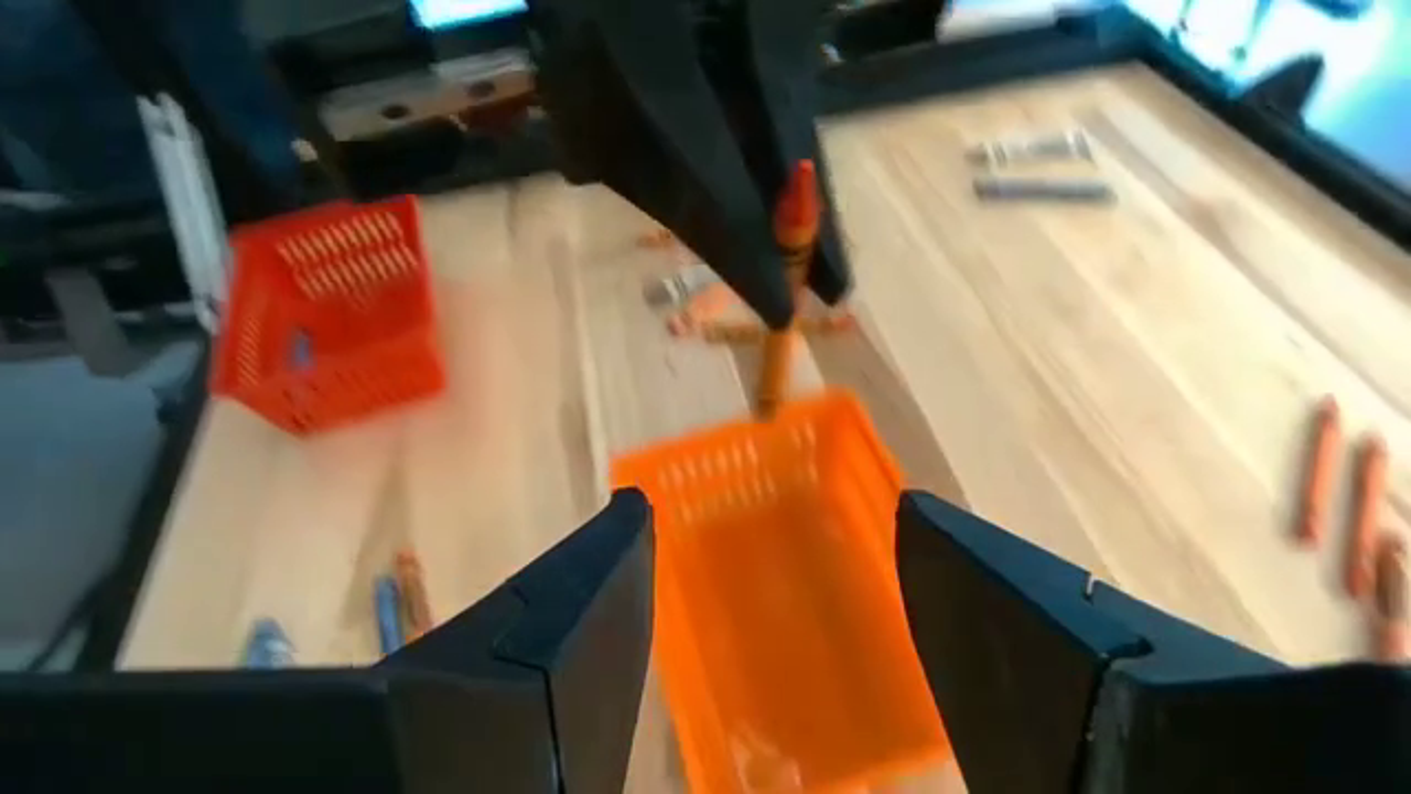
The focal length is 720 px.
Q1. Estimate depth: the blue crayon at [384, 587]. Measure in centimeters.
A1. 33.9 centimeters.

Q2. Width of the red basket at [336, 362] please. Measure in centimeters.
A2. 12.1 centimeters.

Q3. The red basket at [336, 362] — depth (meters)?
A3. 0.367 meters.

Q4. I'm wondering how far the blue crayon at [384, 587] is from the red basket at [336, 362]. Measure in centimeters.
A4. 11.8 centimeters.

